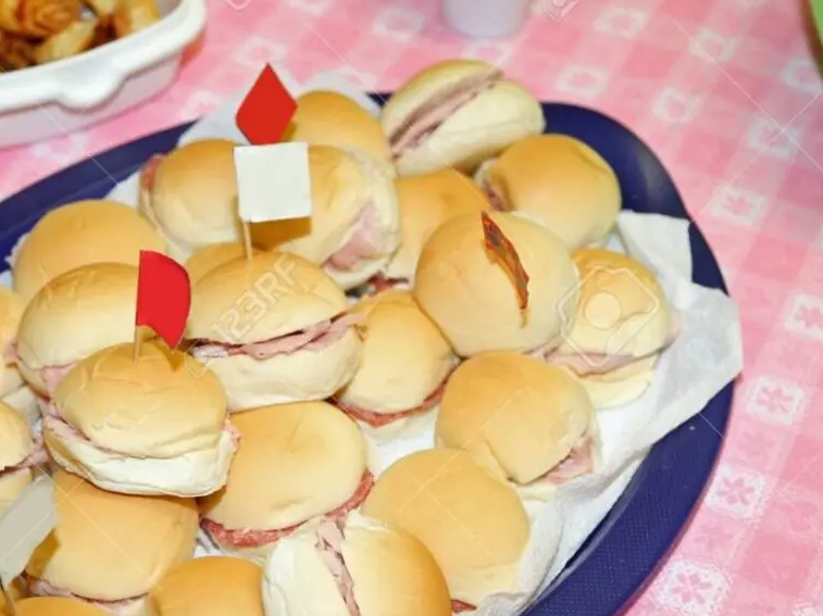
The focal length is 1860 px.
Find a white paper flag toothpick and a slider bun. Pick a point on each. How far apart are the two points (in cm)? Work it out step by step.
White paper flag toothpick: at (20, 533), depth ≈ 51.8 cm
Slider bun: at (381, 603), depth ≈ 54.4 cm
Difference in the image plane ≈ 10.3 cm
Depth difference = 54.4 - 51.8 = 2.6 cm
Distance = √(difference in the image plane² + depth difference²) = √(10.3² + 2.6²) = 10.6 cm
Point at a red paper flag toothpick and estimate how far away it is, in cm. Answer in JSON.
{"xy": [162, 297], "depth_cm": 55.4}
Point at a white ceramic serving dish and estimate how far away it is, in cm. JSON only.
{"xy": [32, 88], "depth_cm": 71.1}
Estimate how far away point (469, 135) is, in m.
0.69
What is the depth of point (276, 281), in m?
0.60
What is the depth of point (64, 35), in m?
0.74
